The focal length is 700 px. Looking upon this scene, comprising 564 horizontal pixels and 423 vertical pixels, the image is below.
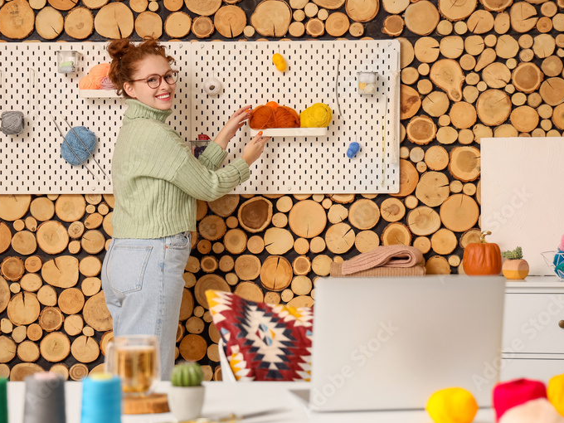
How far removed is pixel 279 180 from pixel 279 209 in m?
0.13

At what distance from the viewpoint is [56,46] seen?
3199 mm

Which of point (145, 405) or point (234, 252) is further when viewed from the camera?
point (234, 252)

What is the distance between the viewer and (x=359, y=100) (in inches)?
125

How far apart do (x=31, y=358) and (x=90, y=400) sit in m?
2.37

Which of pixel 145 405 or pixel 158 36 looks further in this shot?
pixel 158 36

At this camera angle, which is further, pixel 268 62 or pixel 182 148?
pixel 268 62

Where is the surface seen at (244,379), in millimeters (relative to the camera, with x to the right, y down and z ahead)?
(-96, 428, 1767)

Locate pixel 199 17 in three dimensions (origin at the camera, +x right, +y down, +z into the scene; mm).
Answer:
(-376, -882, 3195)

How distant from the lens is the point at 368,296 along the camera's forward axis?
3.98ft

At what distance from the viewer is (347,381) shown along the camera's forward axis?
1.25m

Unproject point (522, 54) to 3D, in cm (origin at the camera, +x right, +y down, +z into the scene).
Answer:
(108, -71, 315)

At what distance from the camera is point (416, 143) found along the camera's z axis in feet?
10.4

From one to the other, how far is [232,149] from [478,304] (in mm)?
2055

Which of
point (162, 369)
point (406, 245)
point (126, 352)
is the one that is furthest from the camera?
point (406, 245)

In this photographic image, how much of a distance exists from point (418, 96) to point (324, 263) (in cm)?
87

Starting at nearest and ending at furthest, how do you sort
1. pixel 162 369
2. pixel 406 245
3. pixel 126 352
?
1. pixel 126 352
2. pixel 162 369
3. pixel 406 245

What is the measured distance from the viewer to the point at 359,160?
10.3 ft

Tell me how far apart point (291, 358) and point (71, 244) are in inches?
66.8

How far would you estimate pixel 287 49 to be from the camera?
317 cm

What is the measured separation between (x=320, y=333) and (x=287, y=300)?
1943 millimetres

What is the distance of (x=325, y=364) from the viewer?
1232 millimetres

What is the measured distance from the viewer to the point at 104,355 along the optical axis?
320 centimetres
